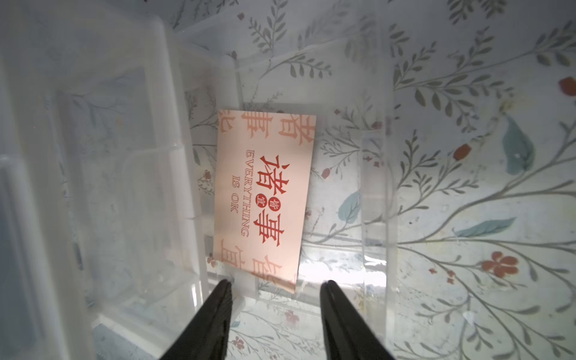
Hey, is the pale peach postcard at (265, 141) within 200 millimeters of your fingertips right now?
yes
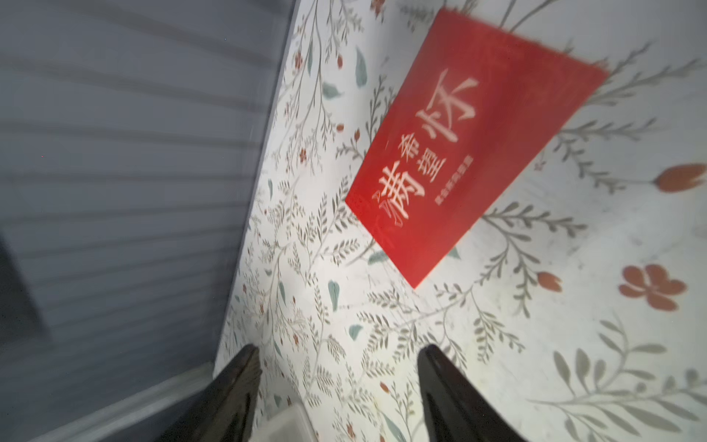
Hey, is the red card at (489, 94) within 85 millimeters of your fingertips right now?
no
